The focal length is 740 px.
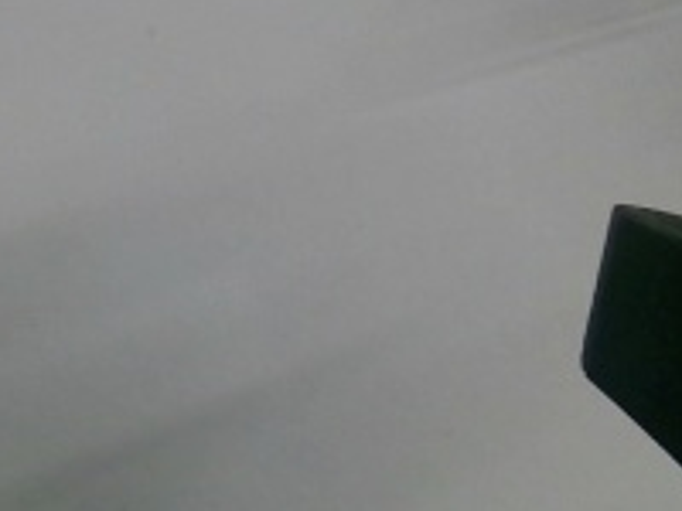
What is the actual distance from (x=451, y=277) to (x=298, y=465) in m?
0.066

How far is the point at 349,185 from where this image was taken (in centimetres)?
20.4

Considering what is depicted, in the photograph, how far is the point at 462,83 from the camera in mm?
235

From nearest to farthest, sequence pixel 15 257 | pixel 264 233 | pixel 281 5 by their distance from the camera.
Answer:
pixel 15 257
pixel 264 233
pixel 281 5

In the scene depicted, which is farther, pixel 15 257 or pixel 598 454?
pixel 598 454

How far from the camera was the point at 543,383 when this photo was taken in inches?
7.74

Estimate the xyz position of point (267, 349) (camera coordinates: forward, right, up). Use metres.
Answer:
(0.175, -0.018, -0.022)

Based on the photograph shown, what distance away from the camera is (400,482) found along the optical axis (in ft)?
0.564

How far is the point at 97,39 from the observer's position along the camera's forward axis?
19.6 centimetres

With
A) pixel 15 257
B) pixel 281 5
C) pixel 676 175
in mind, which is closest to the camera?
pixel 15 257

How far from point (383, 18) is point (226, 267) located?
4.10 inches

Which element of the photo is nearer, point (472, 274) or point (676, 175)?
point (472, 274)

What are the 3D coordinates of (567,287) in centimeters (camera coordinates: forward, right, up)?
(21.3, 5.9, -0.8)

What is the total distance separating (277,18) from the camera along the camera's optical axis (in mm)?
222

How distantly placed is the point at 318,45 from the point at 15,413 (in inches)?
5.39

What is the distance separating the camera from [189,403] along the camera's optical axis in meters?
0.163

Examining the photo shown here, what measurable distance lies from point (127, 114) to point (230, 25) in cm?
4.6

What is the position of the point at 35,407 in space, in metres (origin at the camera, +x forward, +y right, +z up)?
(0.150, -0.065, -0.033)

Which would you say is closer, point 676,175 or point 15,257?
point 15,257

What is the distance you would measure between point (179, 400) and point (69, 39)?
4.13 inches

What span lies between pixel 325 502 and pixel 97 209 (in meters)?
0.086

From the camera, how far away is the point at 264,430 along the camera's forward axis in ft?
0.544

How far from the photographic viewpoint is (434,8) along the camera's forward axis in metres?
0.247
